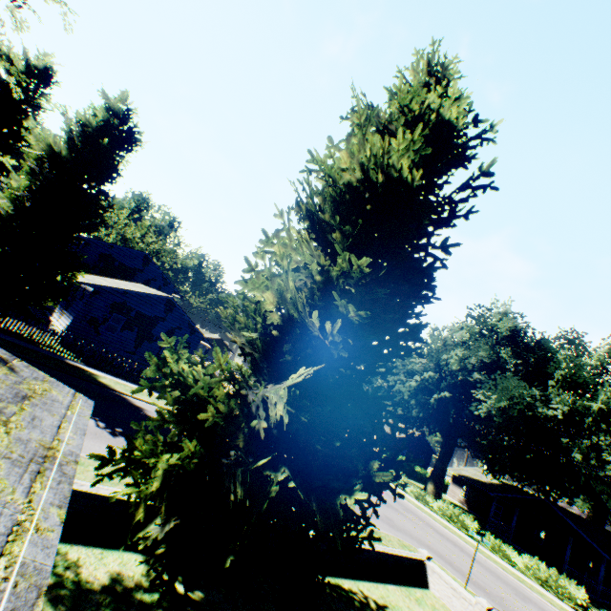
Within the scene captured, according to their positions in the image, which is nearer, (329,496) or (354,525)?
(329,496)

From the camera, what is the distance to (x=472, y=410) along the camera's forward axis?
30.5m

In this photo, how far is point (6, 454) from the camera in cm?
212

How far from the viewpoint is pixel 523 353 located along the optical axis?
30250mm

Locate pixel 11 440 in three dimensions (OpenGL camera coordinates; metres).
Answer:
(-2.20, -1.01, -2.29)

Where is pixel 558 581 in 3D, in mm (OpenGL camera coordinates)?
(16970, -18574, -20531)

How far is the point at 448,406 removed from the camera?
31891 mm

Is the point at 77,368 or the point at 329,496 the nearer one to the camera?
the point at 329,496

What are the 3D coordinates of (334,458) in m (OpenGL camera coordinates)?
(0.58, -3.08, -6.13)

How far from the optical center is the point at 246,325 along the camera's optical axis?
316 inches

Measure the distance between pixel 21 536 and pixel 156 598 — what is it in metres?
6.44

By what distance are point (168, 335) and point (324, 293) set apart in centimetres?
2326

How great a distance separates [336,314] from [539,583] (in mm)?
28364

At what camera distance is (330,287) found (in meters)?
7.57

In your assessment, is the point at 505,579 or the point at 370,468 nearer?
the point at 370,468

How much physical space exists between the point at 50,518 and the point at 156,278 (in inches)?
1452

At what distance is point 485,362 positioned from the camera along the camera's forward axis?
33.4 metres

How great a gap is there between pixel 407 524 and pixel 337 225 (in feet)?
69.9

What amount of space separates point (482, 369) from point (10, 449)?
3829 cm

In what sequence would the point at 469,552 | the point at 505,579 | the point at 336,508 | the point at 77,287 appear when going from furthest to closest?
the point at 77,287, the point at 469,552, the point at 505,579, the point at 336,508

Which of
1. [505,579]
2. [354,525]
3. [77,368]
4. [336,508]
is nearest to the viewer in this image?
[336,508]

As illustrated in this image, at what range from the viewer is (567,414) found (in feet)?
86.3

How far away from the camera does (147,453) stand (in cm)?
657
